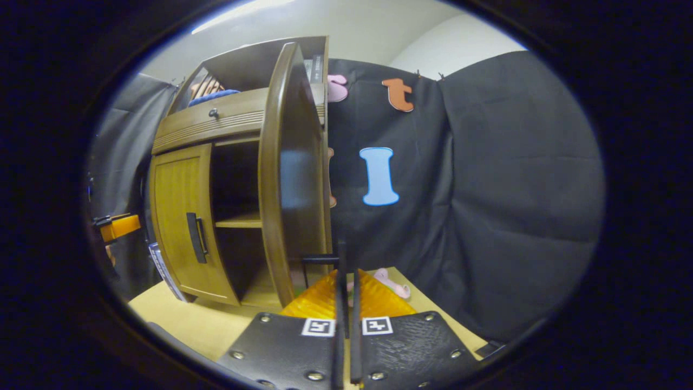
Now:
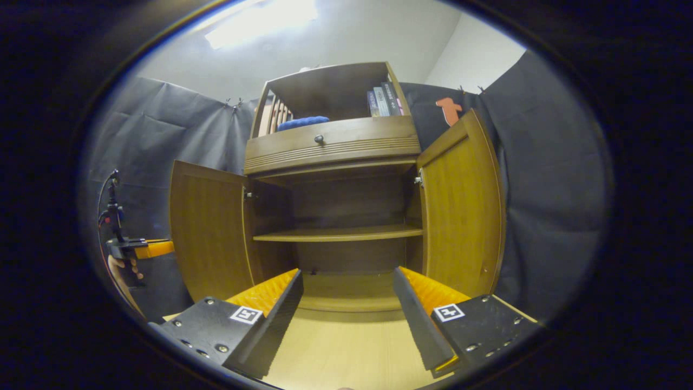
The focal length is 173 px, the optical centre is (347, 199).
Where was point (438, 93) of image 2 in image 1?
[390, 74]
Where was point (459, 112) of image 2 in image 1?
[407, 94]
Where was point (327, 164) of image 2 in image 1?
[218, 140]
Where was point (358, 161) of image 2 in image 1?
[247, 135]
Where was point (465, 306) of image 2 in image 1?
on the gripper
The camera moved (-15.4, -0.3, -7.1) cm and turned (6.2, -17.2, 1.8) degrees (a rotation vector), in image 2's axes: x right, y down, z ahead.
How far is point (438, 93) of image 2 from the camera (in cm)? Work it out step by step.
Same point in image 1: (390, 74)
Lens distortion: too large to triangulate
Depth by eye ≈ 86.0 cm
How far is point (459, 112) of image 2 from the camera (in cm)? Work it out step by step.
Same point in image 1: (407, 94)
Lens distortion: too large to triangulate
Depth by eye ≈ 83.0 cm
